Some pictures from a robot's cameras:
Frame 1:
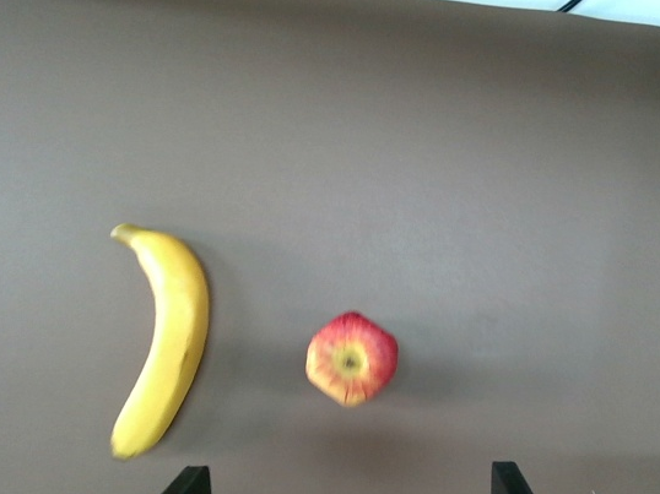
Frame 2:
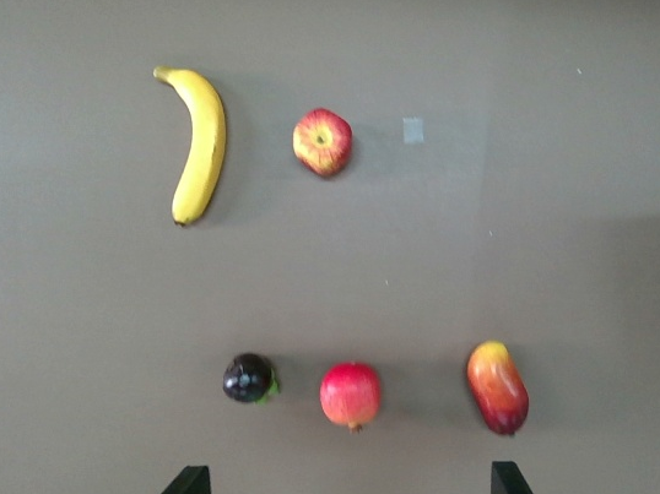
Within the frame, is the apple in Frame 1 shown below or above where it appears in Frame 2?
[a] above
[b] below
b
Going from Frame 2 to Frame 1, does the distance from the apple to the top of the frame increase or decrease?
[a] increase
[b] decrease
a
